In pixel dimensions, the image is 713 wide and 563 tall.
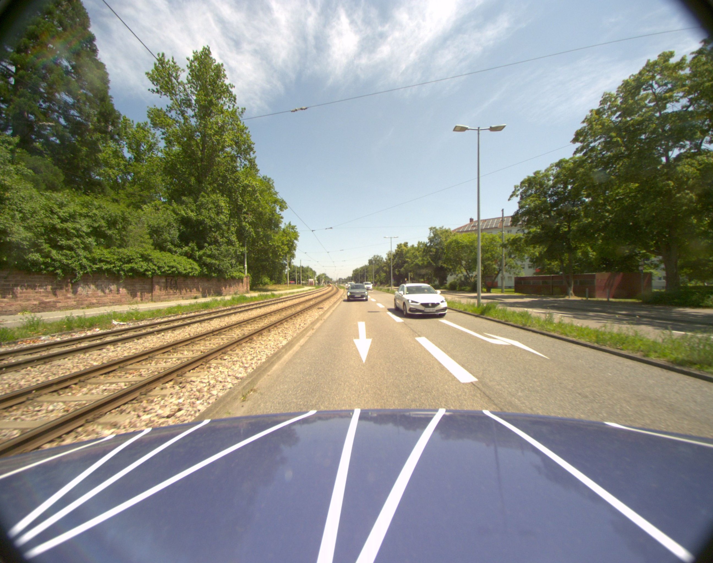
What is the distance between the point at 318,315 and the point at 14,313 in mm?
12974

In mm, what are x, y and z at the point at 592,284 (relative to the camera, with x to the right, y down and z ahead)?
(21069, -29, 22482)

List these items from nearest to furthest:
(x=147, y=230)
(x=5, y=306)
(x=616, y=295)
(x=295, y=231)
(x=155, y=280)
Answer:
(x=5, y=306) → (x=155, y=280) → (x=147, y=230) → (x=616, y=295) → (x=295, y=231)

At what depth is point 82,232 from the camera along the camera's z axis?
13.2m

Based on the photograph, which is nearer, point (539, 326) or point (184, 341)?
point (184, 341)

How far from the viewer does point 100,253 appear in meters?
14.0

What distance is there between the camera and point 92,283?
13955 millimetres

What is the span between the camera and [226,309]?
53.7 ft

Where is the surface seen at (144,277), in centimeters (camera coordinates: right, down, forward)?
(-1440, -43, 1685)

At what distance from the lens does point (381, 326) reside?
31.1 ft

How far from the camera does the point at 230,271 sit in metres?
25.8

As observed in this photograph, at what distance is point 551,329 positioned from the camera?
7.37 meters

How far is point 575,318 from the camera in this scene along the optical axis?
38.4 ft

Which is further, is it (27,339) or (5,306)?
(5,306)

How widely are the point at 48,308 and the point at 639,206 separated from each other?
32.0 metres

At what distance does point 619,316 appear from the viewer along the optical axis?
12146mm

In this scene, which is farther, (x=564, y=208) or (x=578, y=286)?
(x=578, y=286)

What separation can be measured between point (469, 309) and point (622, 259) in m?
28.5

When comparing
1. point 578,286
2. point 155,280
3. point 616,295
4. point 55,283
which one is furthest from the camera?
point 578,286

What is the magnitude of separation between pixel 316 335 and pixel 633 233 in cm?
1896

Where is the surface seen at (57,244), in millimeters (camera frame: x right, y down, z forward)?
(-14610, -1925, 12180)

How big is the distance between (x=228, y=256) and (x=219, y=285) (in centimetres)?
327

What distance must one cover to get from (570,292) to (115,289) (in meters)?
33.3
